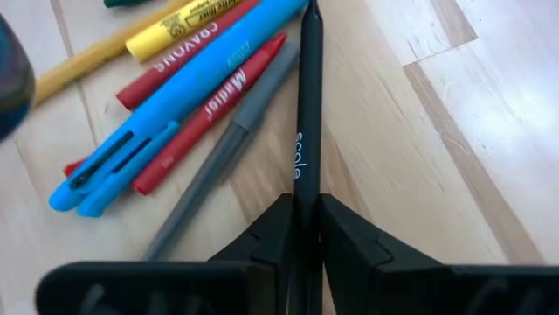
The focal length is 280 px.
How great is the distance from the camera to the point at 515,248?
0.091 meters

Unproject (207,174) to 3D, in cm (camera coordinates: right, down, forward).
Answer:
(-2.1, 0.4, 8.2)

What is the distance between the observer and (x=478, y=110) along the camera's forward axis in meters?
0.095

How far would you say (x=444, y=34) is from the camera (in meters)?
0.097

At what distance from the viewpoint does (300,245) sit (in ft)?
0.267

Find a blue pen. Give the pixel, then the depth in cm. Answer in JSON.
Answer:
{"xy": [175, 114], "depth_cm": 8.4}

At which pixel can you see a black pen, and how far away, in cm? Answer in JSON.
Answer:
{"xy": [305, 104], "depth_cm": 8.6}

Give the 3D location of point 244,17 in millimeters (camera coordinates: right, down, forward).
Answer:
(-12, -45, 88)

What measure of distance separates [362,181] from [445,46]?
0.183 ft

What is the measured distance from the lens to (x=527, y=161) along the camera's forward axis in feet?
0.312

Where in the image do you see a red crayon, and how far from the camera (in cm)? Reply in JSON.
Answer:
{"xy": [205, 110], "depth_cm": 8.5}

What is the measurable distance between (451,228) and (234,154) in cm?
7.3

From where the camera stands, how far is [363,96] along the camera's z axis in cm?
9.1

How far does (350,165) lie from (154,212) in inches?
2.37

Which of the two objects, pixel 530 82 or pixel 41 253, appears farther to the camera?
pixel 530 82

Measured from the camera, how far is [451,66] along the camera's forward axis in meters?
0.096

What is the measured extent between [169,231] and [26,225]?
0.039 m

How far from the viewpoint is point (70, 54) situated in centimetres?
8.3

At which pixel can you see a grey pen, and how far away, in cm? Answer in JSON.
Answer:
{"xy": [214, 166], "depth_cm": 8.2}
